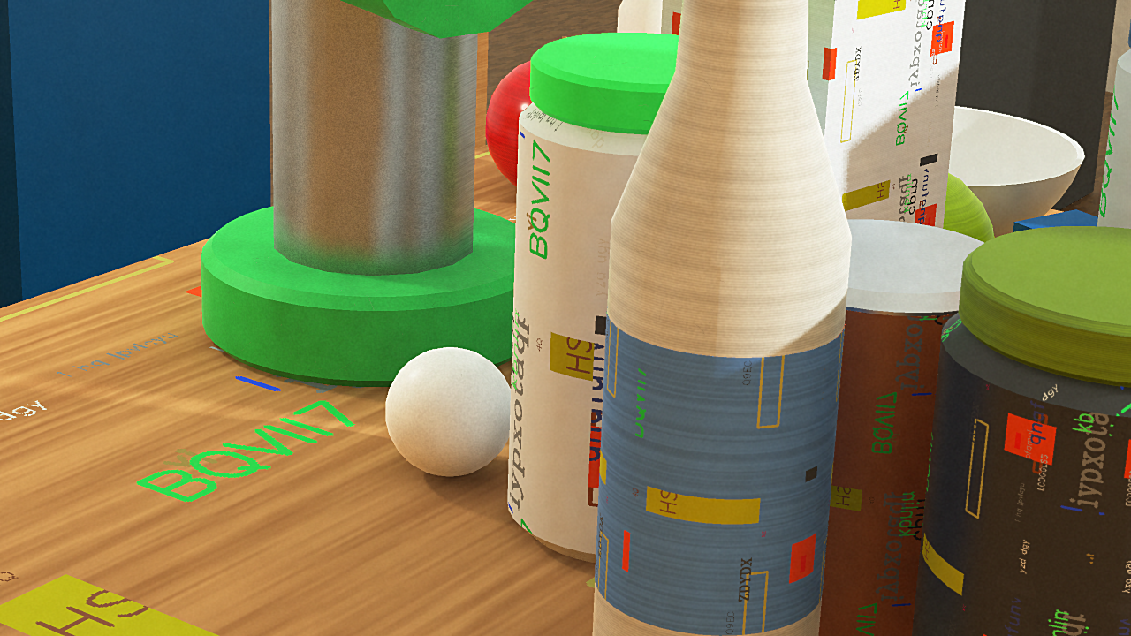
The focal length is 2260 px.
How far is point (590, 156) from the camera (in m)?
0.646
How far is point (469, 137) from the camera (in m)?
0.844
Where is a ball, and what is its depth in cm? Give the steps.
Position in the image: (449, 412)
Edges: (448, 347), (448, 475)
Span in the image = 475 - 347 = 128 px
True span ≈ 4.2 cm
Distance from the camera = focal length × true span / span in the image = 2260 × 4.2 / 128 = 74.2 cm
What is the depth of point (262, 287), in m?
0.822
